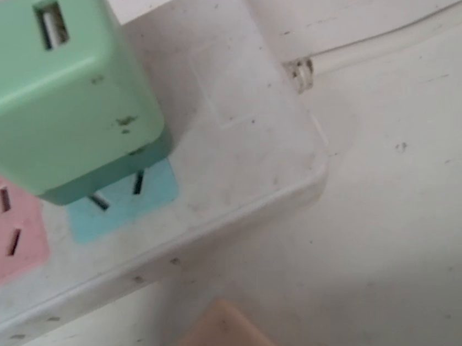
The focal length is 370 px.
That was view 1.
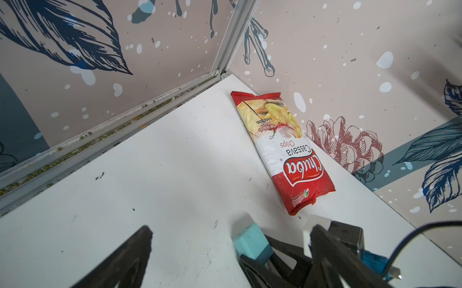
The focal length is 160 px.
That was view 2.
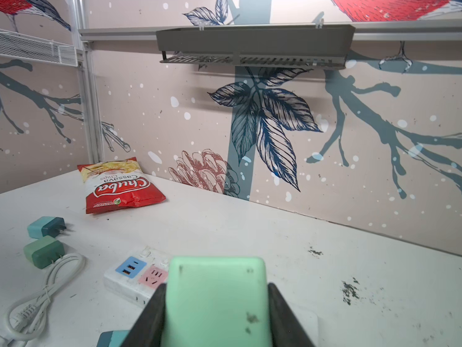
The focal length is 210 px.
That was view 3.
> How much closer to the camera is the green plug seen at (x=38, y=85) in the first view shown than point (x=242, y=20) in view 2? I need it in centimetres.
37.8 centimeters
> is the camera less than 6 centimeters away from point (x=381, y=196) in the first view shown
no
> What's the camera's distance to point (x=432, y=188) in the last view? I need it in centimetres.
approx. 51.5 centimeters
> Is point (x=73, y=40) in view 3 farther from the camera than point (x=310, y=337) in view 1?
yes
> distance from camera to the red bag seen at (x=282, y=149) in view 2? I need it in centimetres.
approx. 34.6 centimeters
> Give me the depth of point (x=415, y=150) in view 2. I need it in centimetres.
approx. 43.6 centimeters
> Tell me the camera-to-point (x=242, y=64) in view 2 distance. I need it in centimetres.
approx. 53.1 centimeters
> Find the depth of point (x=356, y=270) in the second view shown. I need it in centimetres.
approx. 6.2 centimeters
